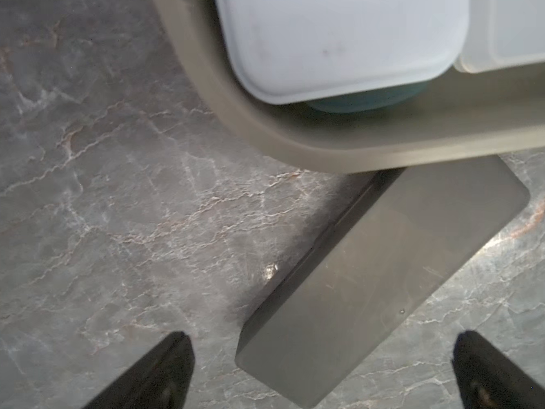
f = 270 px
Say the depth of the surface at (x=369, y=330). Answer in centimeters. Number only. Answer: 17.1
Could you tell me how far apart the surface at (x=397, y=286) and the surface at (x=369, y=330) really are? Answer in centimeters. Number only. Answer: 3.4
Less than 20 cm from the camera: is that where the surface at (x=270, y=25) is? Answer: Yep
